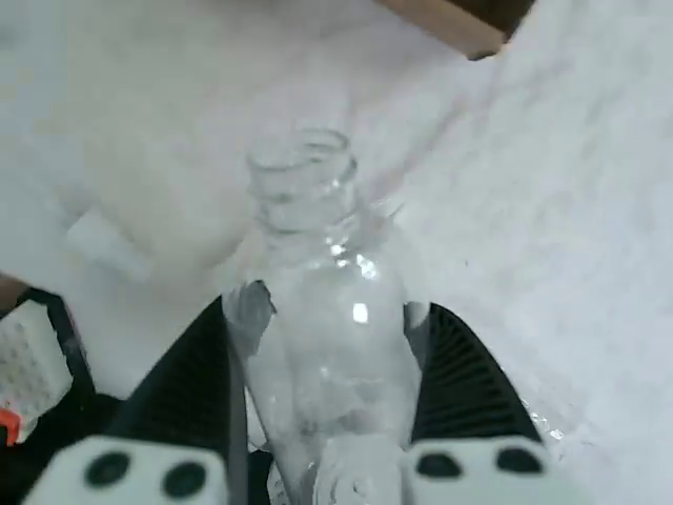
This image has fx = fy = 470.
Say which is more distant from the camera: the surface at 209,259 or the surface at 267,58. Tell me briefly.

The surface at 209,259.

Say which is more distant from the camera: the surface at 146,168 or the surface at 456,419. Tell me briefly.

The surface at 146,168.

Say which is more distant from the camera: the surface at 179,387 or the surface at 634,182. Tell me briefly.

The surface at 634,182.

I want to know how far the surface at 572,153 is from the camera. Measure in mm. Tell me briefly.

Depth: 207 mm.

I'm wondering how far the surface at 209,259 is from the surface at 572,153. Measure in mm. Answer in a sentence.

They're about 173 mm apart.

